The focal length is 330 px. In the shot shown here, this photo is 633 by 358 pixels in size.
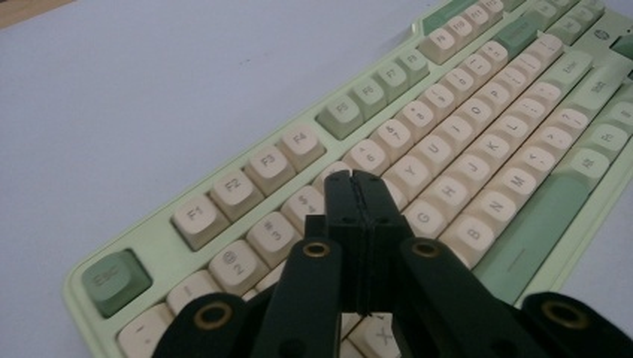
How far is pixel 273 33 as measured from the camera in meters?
0.261

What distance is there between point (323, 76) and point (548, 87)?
0.138m

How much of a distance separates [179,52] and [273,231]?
0.190 metres

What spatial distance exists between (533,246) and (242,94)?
18.9cm

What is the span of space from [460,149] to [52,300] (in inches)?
8.22

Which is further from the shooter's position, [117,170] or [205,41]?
[205,41]

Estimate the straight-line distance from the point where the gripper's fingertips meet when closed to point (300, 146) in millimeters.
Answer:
47

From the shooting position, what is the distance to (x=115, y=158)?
0.640 feet

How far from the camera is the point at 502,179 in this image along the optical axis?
0.151 metres

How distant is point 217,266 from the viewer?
12.3cm

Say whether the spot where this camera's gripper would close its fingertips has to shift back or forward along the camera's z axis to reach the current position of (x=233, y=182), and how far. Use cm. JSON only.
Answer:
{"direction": "forward", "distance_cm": 2.6}

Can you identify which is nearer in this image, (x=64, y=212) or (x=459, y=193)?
(x=459, y=193)

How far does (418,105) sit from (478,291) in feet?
0.421

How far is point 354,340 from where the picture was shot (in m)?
0.113

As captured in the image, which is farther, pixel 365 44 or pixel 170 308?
pixel 365 44

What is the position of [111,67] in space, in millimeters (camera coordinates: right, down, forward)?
(-154, -83, 240)

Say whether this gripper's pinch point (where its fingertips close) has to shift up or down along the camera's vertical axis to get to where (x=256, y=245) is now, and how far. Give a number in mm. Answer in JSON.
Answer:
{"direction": "down", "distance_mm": 19}

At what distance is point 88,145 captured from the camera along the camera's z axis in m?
0.201

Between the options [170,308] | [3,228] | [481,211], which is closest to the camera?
[170,308]

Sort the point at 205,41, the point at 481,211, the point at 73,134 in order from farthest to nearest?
the point at 205,41
the point at 73,134
the point at 481,211

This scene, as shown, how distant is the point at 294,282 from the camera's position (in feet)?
0.200

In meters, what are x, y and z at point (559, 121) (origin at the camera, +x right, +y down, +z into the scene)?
(0.128, -0.031, 0.170)

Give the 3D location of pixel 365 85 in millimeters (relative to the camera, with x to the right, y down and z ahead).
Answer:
(25, -49, 171)

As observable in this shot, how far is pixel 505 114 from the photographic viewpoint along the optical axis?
174 millimetres

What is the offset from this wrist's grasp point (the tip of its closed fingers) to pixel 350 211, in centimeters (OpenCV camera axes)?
(-0.1, 0.1, -3.1)

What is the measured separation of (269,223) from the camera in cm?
13.3

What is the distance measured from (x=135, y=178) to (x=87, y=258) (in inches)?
2.64
